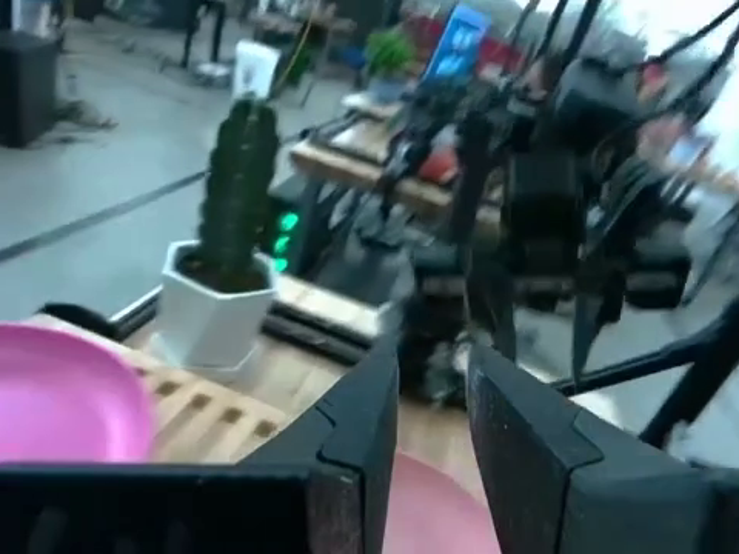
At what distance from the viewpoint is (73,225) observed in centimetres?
253.2

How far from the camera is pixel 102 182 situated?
3.012 m

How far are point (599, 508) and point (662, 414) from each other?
804 millimetres

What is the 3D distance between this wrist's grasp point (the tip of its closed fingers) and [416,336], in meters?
0.607

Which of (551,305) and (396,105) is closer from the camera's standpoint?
(551,305)

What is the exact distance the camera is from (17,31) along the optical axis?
319.3 cm

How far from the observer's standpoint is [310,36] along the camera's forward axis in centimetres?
507.7

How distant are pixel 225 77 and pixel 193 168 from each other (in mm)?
2566

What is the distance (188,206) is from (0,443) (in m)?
2.928

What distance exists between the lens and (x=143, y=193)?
3037 mm

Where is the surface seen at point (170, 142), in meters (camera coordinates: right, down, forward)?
(-1.520, -1.029, 3.876)

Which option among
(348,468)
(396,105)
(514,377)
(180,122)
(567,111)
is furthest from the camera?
(180,122)

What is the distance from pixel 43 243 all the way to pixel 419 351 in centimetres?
227.5

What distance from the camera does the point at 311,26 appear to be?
16.557ft

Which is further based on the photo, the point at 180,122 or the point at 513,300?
the point at 180,122

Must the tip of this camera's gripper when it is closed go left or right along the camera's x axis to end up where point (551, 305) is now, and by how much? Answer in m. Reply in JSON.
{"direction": "right", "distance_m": 0.116}

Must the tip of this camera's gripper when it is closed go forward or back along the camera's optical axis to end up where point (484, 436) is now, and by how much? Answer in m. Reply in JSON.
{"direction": "back", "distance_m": 0.020}

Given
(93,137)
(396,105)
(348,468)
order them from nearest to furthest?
1. (348,468)
2. (396,105)
3. (93,137)

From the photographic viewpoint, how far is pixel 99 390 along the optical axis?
1.129 feet

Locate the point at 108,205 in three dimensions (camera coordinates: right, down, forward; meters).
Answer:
(-1.430, -0.393, 2.793)

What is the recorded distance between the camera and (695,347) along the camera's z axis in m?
0.624

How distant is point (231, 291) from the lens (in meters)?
0.603

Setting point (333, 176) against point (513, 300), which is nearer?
point (513, 300)

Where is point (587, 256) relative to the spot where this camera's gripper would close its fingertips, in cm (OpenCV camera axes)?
(13.5, -3.4, 22.7)

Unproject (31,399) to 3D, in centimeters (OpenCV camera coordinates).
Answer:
(-21.8, 7.9, 32.9)

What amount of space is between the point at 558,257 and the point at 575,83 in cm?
12.7

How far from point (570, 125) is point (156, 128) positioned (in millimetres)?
4277
